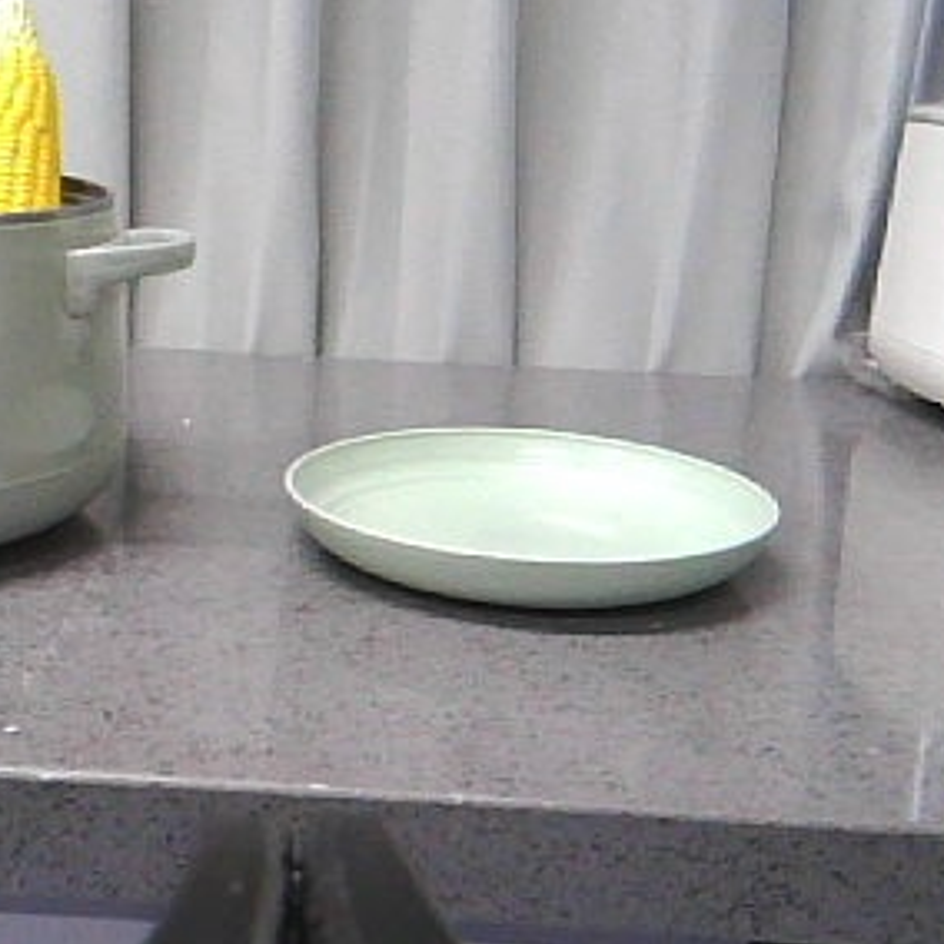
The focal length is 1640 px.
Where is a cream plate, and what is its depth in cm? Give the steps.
Position in the image: (476, 513)
Edge pixels: (304, 518), (776, 518)
Span in the image = 776 − 304 = 472 px
Real span ≈ 18.8 cm
Depth = focal length × real span ÷ span in the image = 1640 × 18.8 ÷ 472 = 65.3 cm
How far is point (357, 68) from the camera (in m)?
1.041
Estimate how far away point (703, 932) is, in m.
0.476
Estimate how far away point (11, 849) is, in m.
0.477
